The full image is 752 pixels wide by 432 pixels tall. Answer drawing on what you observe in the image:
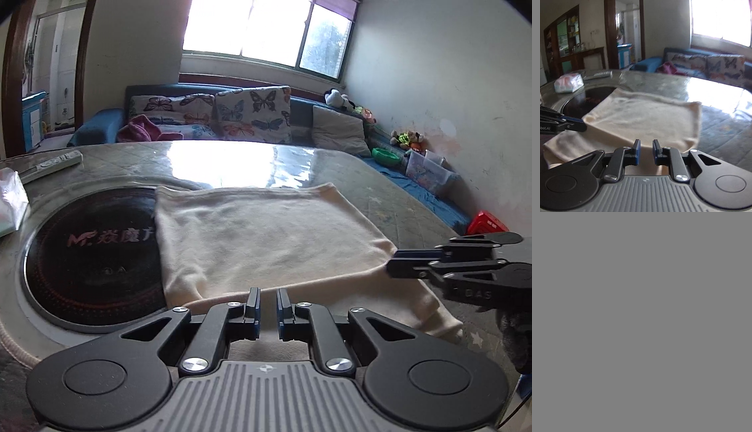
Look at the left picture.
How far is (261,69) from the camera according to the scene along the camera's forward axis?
226.2 centimetres

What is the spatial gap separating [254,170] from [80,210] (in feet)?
0.98

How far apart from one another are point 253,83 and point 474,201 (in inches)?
90.33

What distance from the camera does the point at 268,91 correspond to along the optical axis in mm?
1691

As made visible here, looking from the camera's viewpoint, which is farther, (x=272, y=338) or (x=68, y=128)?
(x=68, y=128)

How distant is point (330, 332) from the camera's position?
8.3cm

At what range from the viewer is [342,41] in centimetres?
239.7

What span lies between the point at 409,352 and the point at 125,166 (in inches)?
17.54

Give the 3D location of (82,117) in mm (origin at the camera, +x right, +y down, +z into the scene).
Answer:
(-1429, -899, 1351)

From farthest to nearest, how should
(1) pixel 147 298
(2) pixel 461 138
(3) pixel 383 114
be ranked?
1. (3) pixel 383 114
2. (2) pixel 461 138
3. (1) pixel 147 298

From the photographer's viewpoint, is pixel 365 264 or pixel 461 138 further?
pixel 461 138

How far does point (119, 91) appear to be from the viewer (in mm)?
1382

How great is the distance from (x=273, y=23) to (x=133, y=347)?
10.239ft

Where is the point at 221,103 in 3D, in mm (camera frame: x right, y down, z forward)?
(-340, -951, 1608)

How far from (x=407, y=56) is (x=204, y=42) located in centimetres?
213.5

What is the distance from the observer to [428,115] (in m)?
1.79

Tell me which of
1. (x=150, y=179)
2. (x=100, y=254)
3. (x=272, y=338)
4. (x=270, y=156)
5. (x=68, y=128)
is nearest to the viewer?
(x=272, y=338)

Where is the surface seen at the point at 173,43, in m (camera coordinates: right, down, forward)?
(-0.709, -1.440, 1.346)

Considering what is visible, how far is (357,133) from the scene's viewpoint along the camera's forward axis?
6.989 feet

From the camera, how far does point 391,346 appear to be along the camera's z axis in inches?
2.52

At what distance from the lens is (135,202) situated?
0.29 meters

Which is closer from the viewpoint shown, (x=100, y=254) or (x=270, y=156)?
(x=100, y=254)

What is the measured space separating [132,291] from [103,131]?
44.86 inches
